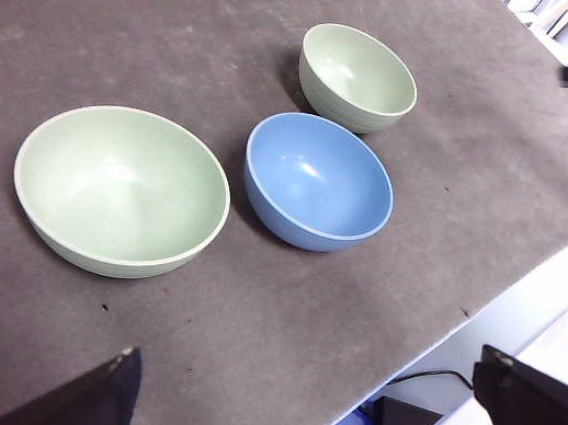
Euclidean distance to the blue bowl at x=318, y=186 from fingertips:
15 inches.
